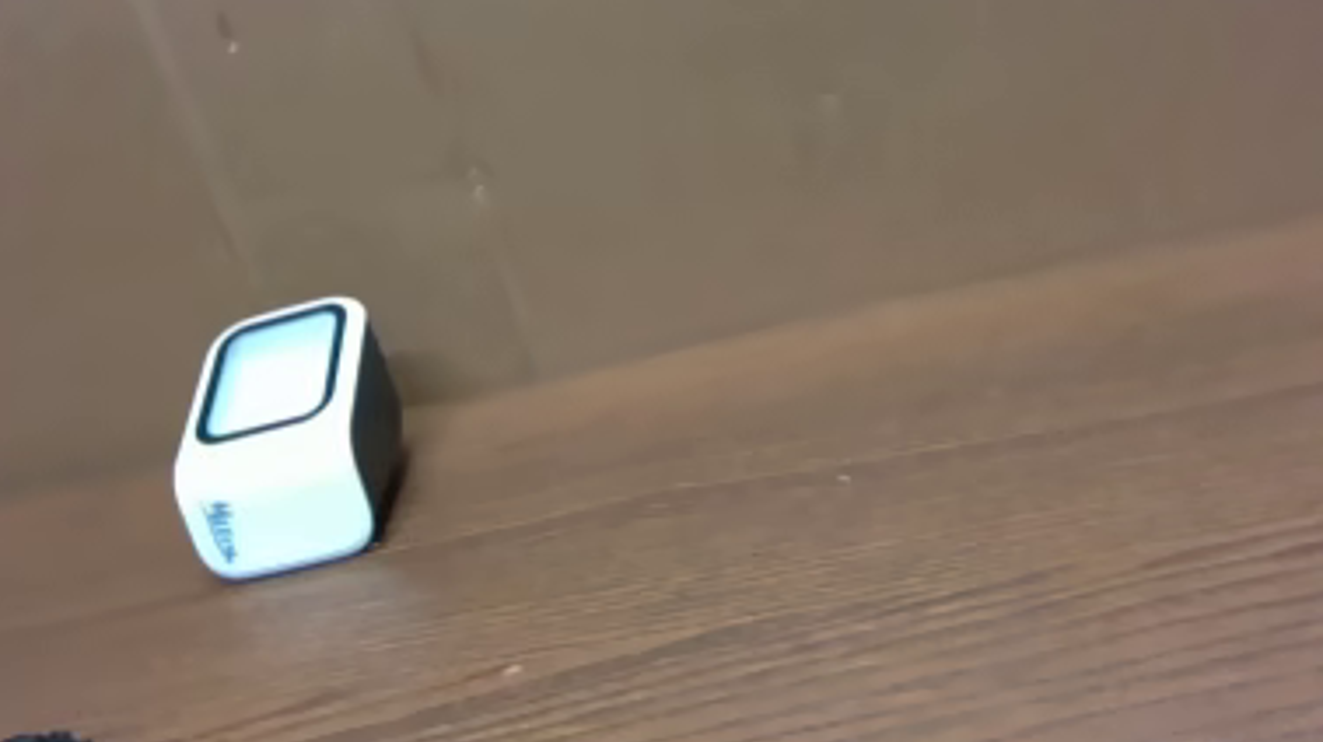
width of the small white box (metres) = 0.11
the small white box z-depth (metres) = 0.52
